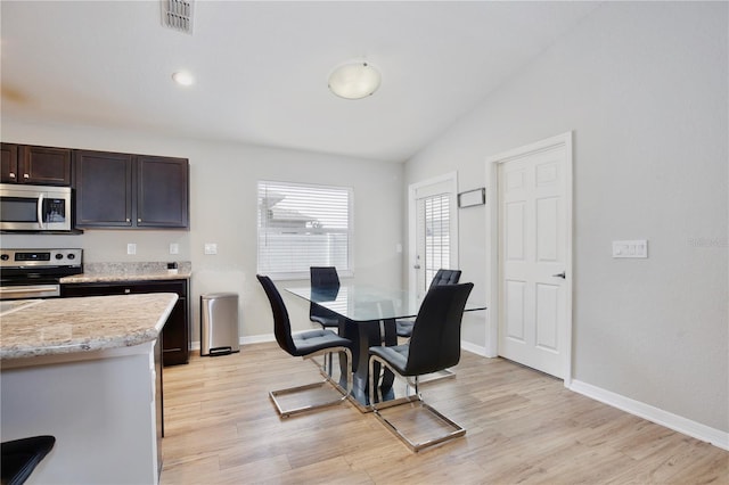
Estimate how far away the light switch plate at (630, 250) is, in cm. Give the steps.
Edges: (611, 249), (648, 249)
Physical size: about 25.5 cm
Size in the image = 648 - 611 = 37 px
Focal length: about 360 px
Depth = focal length * physical size / size in the image = 360 * 25.5 / 37 = 248.1 cm
